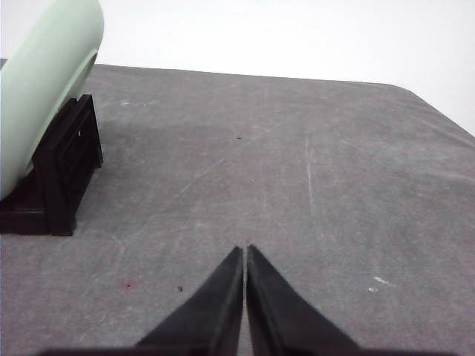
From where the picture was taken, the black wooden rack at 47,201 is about 258 mm away.
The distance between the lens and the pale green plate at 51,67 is 205 mm.
